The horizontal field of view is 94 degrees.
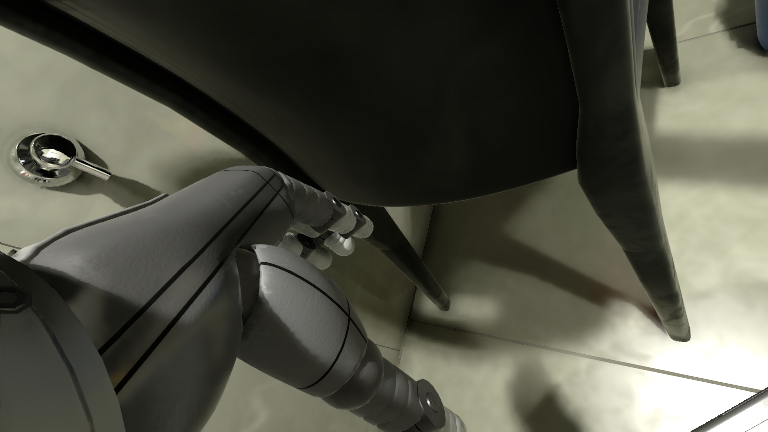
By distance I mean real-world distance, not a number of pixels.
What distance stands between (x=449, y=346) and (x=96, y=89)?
673mm

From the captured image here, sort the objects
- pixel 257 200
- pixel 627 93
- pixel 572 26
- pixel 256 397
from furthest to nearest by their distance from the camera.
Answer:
1. pixel 256 397
2. pixel 627 93
3. pixel 572 26
4. pixel 257 200

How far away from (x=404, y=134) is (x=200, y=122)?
22.2 centimetres

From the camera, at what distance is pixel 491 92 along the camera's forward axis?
240 mm

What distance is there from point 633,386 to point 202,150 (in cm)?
68.3

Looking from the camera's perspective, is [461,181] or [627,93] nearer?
[627,93]

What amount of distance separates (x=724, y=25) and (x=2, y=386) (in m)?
0.966

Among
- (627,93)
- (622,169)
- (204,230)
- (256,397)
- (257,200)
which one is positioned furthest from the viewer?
(256,397)

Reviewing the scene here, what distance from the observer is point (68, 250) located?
0.176ft

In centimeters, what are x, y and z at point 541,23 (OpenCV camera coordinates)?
(8.9, -10.8, 20.3)

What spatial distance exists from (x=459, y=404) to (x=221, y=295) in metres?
0.698

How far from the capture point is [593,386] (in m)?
0.548

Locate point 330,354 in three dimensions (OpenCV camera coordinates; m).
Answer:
(-0.012, 0.031, 0.080)

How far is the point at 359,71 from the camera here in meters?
0.233

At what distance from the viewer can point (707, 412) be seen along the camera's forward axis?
465 millimetres

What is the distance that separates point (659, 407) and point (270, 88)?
24.68 inches

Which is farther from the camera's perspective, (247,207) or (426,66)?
(426,66)

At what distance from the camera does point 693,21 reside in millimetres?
687

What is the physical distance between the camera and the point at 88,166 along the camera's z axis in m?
0.343

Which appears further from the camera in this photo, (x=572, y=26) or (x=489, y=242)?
(x=489, y=242)

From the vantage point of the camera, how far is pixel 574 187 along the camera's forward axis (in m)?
0.693

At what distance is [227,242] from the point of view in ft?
0.237

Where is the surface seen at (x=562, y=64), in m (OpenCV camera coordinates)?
(0.110, -0.093, 0.221)
